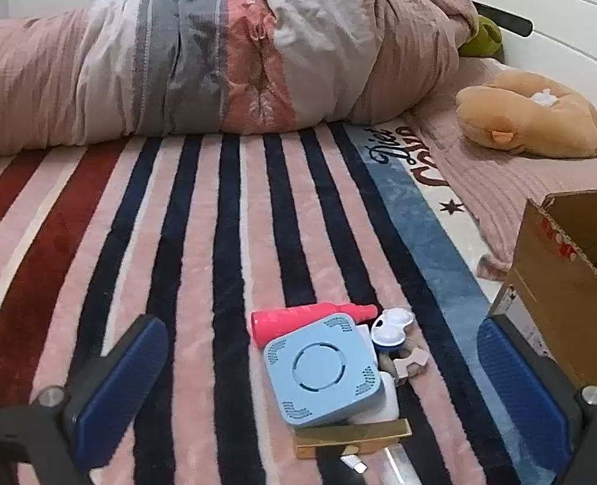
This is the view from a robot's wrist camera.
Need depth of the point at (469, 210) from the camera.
19.7 inches
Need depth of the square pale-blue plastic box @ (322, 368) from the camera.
10.6 inches
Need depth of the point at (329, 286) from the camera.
15.2 inches
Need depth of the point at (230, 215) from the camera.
18.2 inches
